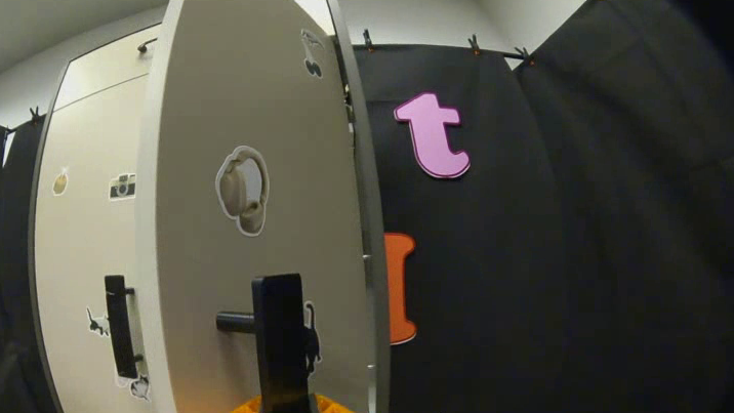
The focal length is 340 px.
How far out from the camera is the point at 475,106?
1.014m

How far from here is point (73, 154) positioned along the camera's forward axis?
312 mm

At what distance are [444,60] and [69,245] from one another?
4.040ft

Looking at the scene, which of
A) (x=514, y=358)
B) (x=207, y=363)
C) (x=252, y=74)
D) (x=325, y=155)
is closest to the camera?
(x=207, y=363)

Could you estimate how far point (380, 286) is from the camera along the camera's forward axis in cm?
31.9

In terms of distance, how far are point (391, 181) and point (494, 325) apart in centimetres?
52.6

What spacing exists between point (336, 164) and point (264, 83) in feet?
0.379

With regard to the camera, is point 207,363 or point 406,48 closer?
point 207,363

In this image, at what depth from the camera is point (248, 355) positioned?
0.145 metres

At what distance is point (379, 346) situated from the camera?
0.304 m

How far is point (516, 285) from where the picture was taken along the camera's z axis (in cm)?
82.8

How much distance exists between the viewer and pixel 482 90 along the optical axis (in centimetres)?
104.1

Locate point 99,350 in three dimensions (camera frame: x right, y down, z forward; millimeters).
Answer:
(-318, 197, 263)

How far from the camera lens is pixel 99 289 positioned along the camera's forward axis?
274 mm

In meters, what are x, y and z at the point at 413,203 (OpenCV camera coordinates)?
(0.128, -0.011, 0.893)

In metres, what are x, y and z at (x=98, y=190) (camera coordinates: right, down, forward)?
(-0.315, -0.034, 0.298)

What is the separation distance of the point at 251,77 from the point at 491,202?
0.827 m

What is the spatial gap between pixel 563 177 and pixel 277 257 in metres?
1.015

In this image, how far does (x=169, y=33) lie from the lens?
14.4 centimetres

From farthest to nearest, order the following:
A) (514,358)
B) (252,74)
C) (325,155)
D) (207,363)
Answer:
(514,358), (325,155), (252,74), (207,363)

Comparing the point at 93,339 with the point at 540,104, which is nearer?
the point at 93,339

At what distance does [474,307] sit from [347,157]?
0.669 meters

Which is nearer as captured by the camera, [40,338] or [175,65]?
[175,65]
